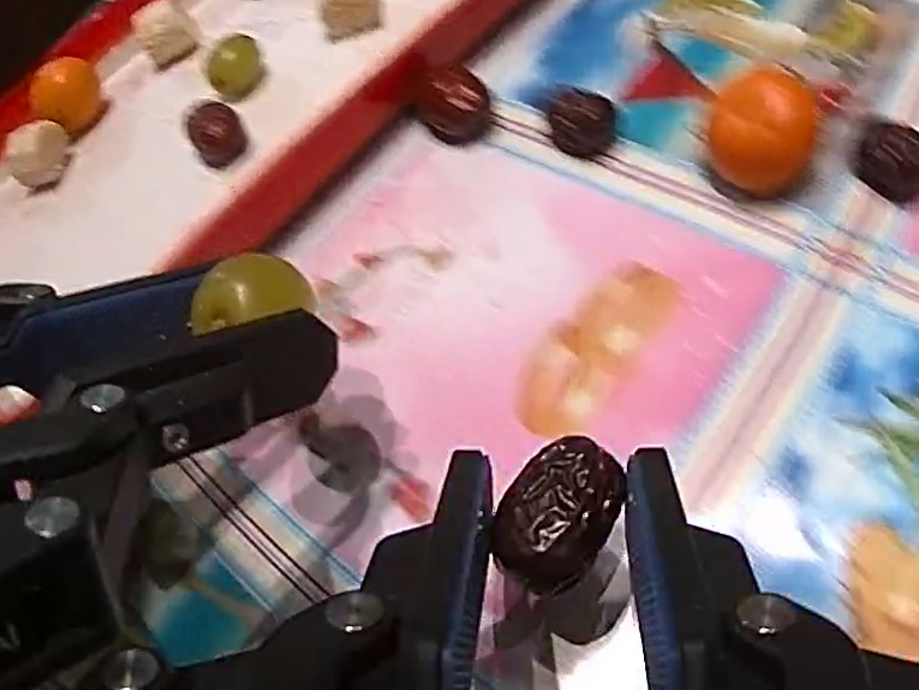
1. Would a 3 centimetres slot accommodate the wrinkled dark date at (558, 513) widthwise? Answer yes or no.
Yes.
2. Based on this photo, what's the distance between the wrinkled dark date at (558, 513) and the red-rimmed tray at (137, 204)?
Around 22.0 centimetres, point to point.
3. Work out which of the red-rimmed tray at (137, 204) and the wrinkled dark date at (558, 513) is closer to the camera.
The wrinkled dark date is closest.
